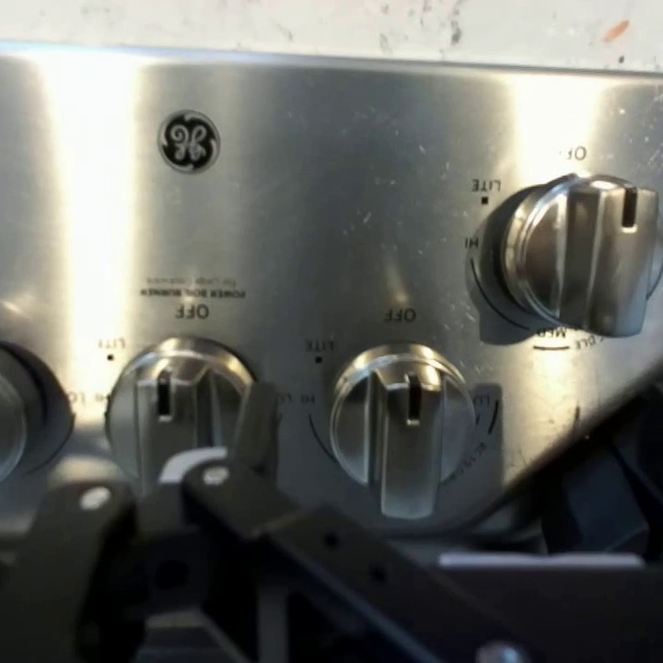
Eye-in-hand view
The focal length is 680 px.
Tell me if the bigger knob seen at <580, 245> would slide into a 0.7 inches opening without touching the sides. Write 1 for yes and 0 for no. 0
